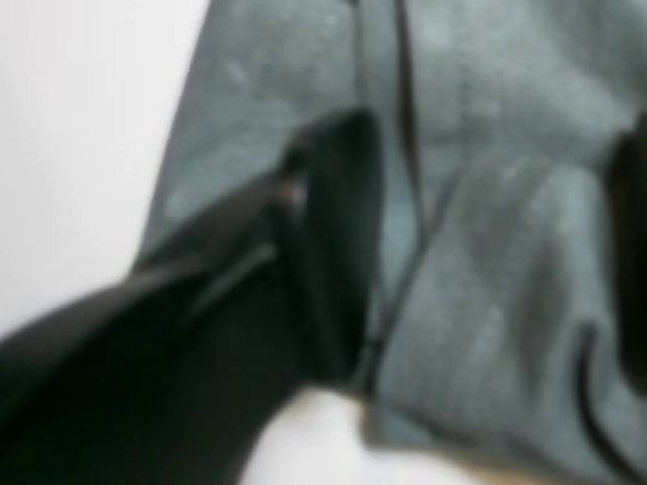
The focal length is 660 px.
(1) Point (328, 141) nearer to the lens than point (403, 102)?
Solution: yes
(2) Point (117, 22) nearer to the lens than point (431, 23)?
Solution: no
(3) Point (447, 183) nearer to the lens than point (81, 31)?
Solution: yes
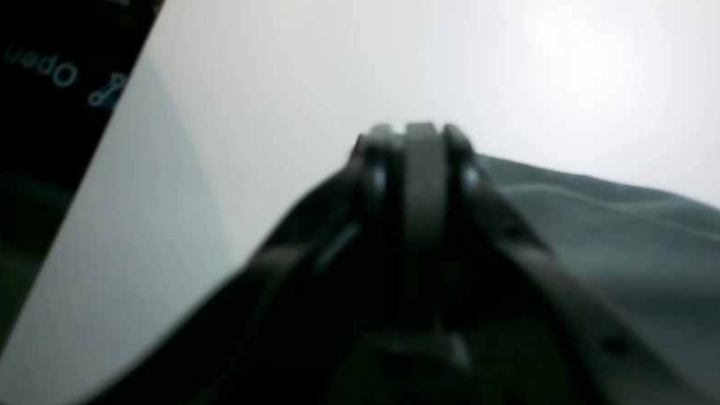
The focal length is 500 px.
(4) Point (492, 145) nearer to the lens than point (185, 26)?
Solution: yes
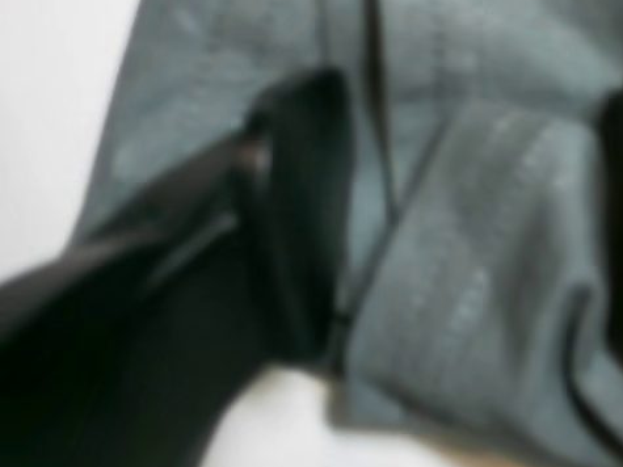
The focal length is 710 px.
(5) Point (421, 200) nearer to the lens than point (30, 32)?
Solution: yes
